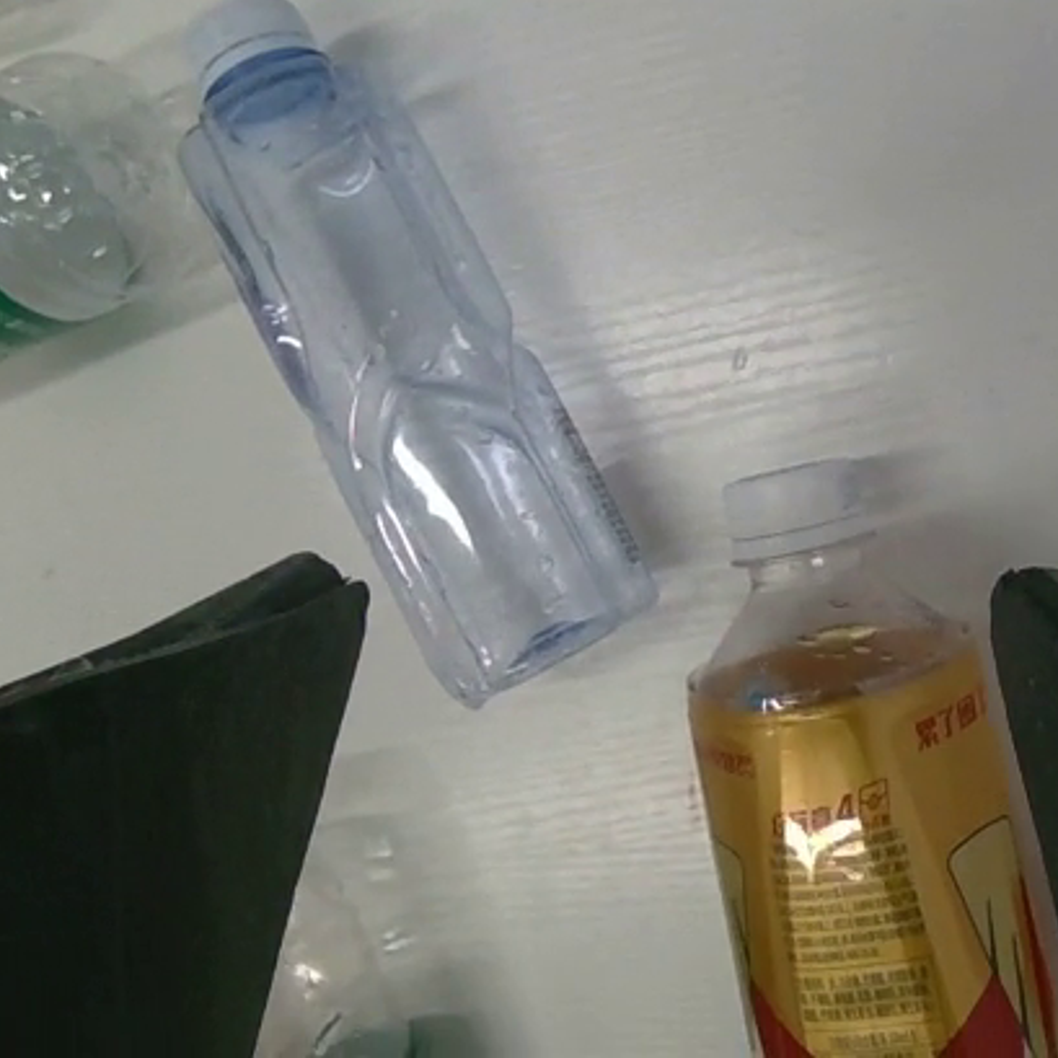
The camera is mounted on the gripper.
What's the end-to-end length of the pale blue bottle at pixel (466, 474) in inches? close to 7.1in
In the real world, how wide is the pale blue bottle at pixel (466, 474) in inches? About 2.2in.
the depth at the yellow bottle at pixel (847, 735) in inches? 8.5in or so.
